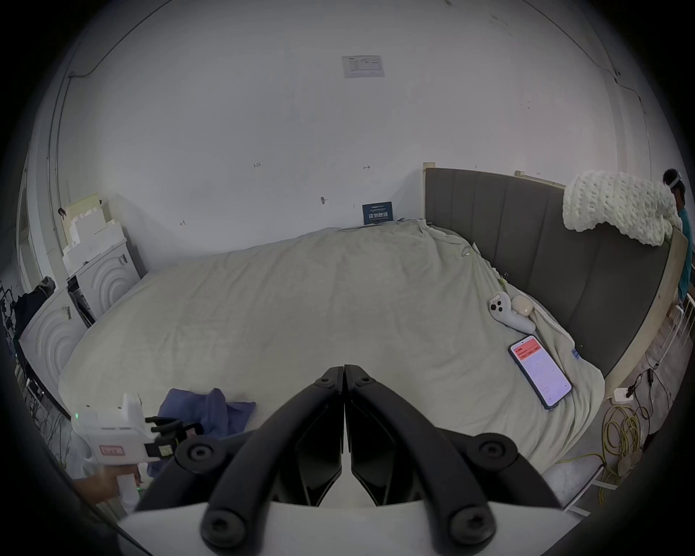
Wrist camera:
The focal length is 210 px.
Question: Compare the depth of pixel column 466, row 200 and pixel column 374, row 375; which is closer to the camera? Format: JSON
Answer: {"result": "pixel column 374, row 375"}

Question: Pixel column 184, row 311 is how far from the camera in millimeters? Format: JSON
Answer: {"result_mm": 593}

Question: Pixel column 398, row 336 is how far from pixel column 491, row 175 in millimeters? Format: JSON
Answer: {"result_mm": 582}

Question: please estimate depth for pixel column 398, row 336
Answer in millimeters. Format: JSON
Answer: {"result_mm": 424}

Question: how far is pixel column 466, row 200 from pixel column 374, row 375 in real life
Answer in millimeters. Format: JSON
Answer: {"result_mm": 695}

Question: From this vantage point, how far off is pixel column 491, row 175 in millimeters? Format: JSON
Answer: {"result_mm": 502}

